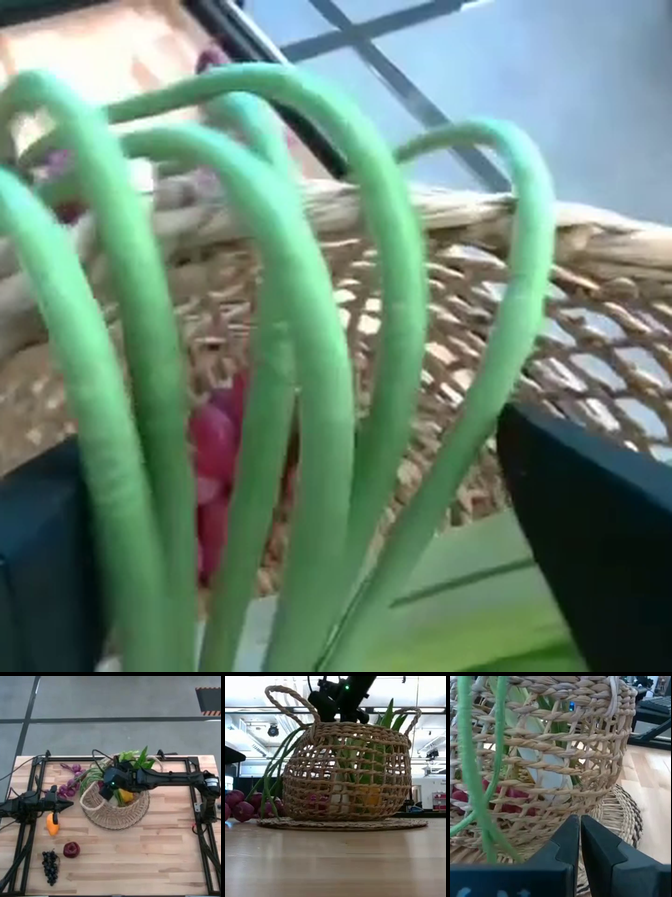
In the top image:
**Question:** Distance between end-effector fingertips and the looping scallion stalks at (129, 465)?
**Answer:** Approximately 4.6 centimeters.

